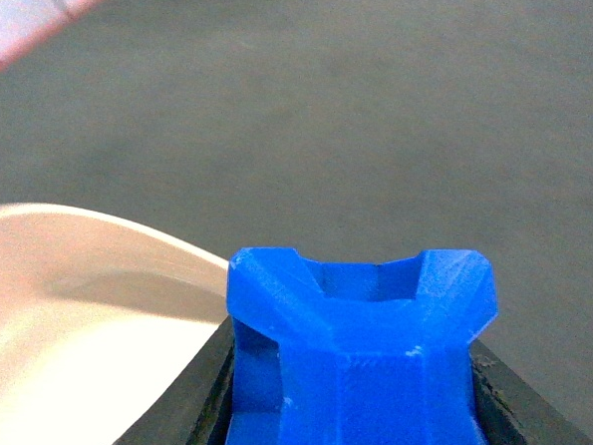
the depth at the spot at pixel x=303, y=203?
46.8 centimetres
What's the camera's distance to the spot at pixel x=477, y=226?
40.1 centimetres
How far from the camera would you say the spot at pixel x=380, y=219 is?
42.9 centimetres
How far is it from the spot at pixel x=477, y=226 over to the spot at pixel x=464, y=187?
5.8 centimetres
